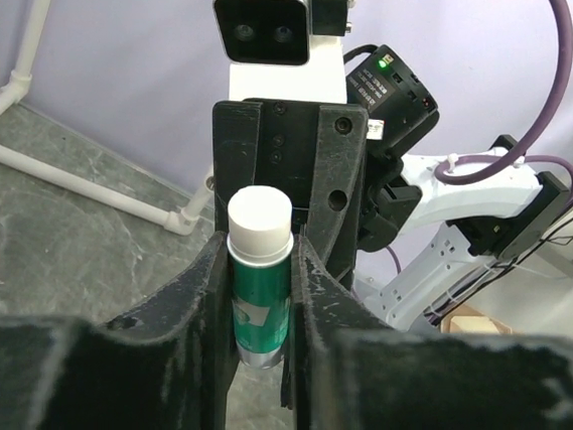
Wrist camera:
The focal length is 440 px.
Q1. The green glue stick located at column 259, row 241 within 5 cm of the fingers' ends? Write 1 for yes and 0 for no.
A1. 1

